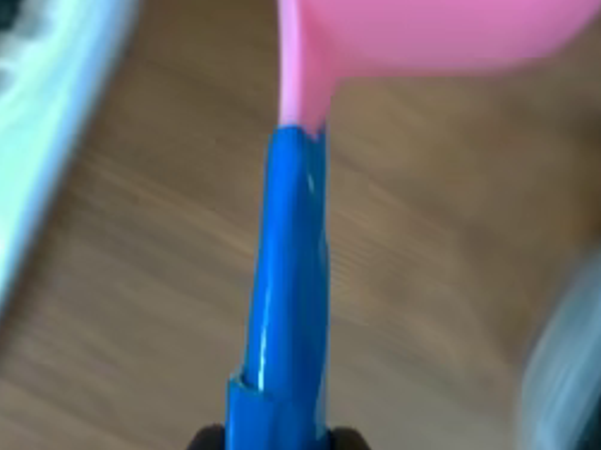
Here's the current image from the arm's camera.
Input: Find the distance between the spot at column 140, row 216 and the camera. Answer in inches.
Output: 11.5 in
Input: Roughly how far is the spot at column 334, row 388 from the spot at column 140, row 216 in the actual scene in inches?
Output: 4.0 in
Input: How far is the spot at column 149, row 13 from where the picture was taken in inches?
Output: 10.9 in
Input: Compute the depth of the spot at column 334, row 388 in camera coordinates. Answer in inches.
Output: 12.1 in
